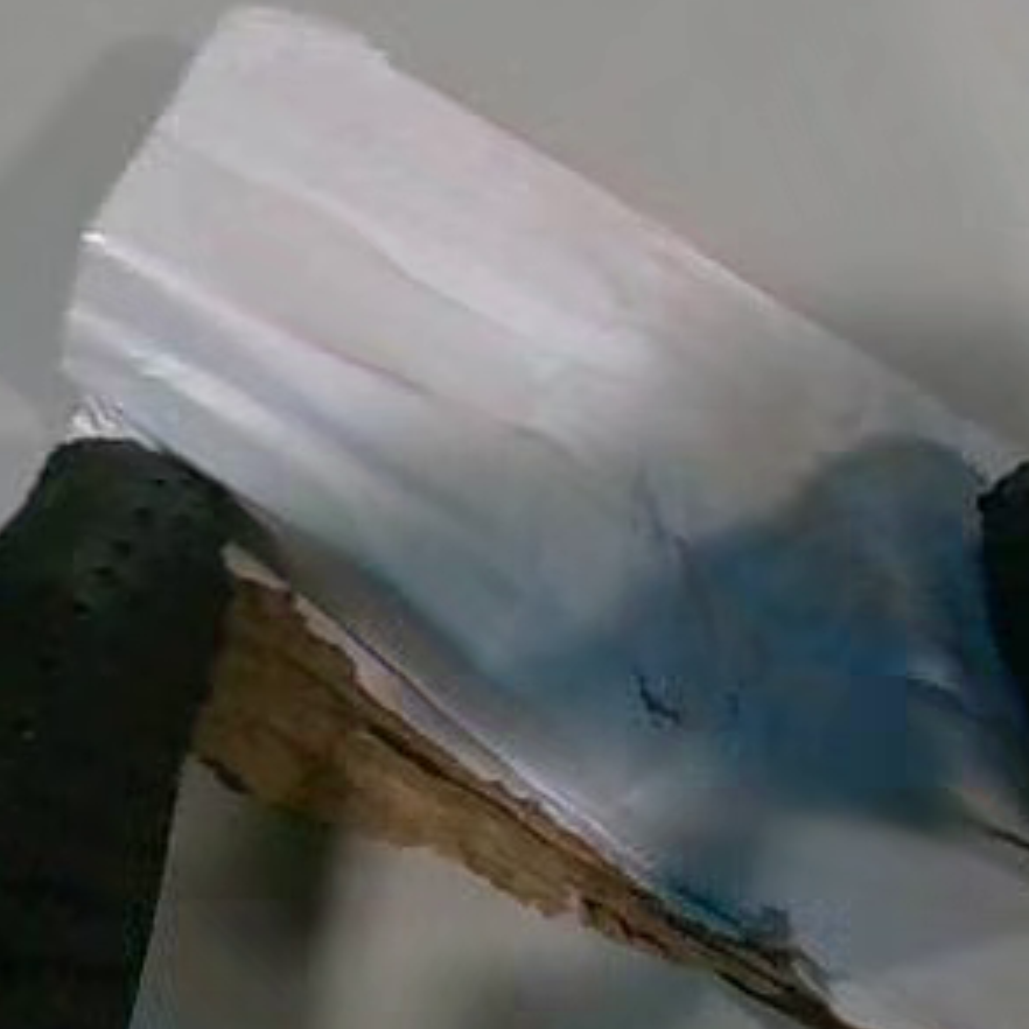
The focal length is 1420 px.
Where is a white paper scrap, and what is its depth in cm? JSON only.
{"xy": [446, 397], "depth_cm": 9.4}
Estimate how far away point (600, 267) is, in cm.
10.0
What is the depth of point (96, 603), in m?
0.079
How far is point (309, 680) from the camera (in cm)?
9.6
